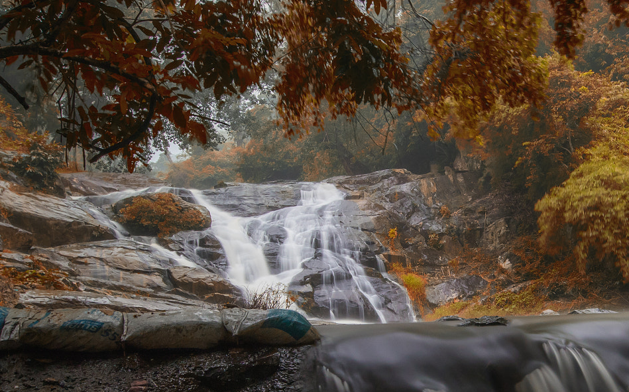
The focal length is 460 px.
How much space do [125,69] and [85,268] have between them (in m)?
7.66

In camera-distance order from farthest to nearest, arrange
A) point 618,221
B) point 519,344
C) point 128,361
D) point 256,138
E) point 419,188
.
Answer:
point 256,138, point 419,188, point 618,221, point 519,344, point 128,361

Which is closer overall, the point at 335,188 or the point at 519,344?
the point at 519,344

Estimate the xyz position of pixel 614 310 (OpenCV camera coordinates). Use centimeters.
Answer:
(690, 256, 904)

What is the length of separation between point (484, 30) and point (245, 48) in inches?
67.5

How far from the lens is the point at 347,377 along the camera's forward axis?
3.35 m

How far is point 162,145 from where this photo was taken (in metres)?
10.6

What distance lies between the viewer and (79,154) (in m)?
25.2

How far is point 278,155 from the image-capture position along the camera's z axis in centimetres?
2654

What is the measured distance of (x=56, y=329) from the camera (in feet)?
10.6

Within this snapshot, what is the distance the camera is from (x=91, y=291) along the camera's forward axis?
8328mm

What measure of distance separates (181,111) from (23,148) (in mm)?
13997

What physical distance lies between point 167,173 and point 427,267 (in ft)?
89.3

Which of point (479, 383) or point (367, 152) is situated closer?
point (479, 383)

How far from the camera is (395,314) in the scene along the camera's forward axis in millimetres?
11903

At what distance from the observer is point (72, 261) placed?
9714 mm

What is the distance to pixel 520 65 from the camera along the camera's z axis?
3606 mm

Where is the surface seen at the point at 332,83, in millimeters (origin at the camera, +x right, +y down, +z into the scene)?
(223, -837, 3967)

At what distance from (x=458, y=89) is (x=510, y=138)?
11.0m

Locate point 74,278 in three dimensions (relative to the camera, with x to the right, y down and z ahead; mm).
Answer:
(-3707, 1525, 8984)

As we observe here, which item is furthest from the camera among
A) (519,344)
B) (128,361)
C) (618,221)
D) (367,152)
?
(367,152)

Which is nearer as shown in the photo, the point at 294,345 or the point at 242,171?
the point at 294,345

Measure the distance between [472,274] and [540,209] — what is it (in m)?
3.52
